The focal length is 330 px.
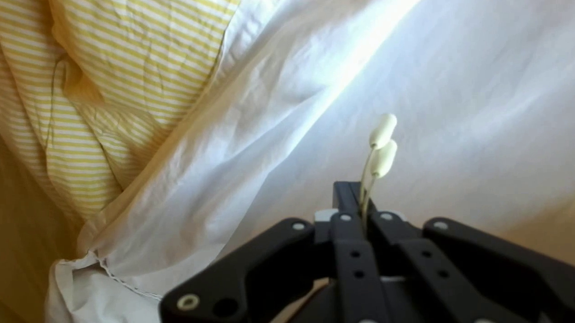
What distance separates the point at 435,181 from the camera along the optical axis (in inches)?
9.14

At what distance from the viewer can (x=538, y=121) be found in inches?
7.42

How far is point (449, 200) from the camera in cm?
23.4

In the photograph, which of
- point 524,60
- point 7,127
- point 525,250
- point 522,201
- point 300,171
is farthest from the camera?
point 7,127

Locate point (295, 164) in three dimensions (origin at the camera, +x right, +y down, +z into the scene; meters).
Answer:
(0.007, 0.002, 0.281)

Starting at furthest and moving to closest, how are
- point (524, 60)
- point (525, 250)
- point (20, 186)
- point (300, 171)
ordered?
point (20, 186) > point (300, 171) > point (524, 60) > point (525, 250)

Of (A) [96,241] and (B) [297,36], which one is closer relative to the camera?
(B) [297,36]

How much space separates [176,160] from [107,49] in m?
0.094

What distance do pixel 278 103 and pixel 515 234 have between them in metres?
0.183

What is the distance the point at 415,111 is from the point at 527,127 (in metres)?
0.062

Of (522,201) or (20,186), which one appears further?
(20,186)

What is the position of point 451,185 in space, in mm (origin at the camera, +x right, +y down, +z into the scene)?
(113, 17, 228)

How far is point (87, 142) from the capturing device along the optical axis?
341mm

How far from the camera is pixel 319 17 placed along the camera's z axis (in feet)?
0.617

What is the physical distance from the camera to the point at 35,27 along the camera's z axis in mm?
279

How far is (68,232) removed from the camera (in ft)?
1.461

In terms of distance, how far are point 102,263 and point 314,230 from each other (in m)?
0.408

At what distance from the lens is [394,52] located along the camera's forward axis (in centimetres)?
20.4

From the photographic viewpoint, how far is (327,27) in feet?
0.607

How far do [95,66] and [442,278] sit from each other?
0.272m

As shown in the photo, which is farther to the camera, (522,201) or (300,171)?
(300,171)

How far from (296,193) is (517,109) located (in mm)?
174

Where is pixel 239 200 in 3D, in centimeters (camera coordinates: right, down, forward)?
(-4.5, 3.6, 31.3)
